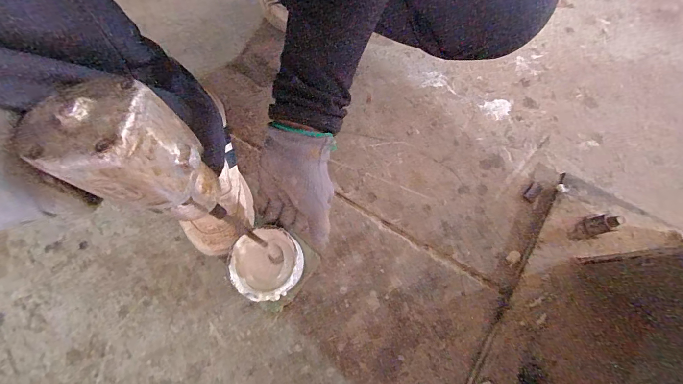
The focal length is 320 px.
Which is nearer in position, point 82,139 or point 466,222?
point 82,139

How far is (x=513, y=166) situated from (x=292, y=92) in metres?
0.33

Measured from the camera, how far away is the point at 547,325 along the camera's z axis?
364 mm

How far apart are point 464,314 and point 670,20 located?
58.3 centimetres

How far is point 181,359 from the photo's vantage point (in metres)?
0.38

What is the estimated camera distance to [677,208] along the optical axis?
1.336 feet

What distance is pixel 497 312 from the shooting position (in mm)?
381

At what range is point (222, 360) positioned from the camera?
0.38 metres

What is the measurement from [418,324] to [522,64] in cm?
40.8

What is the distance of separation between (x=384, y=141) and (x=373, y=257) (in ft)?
0.54

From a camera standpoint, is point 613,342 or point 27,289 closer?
point 613,342

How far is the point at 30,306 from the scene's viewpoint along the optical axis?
0.40 metres

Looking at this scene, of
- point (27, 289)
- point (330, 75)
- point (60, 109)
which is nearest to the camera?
point (60, 109)

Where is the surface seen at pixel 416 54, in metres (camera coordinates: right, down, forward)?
(0.116, -0.214, 0.496)

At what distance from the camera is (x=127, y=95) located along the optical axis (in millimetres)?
163

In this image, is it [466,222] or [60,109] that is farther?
[466,222]

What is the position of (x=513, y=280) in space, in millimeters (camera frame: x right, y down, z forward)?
(207, 107, 387)

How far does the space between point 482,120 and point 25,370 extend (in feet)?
2.19

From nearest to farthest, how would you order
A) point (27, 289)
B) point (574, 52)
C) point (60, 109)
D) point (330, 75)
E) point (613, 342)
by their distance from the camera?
point (60, 109) < point (330, 75) < point (613, 342) < point (27, 289) < point (574, 52)

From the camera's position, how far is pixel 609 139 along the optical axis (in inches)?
17.55

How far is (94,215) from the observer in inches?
16.94

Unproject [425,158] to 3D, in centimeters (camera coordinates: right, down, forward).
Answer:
(11.8, -4.6, 45.0)

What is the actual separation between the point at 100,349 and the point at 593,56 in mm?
793
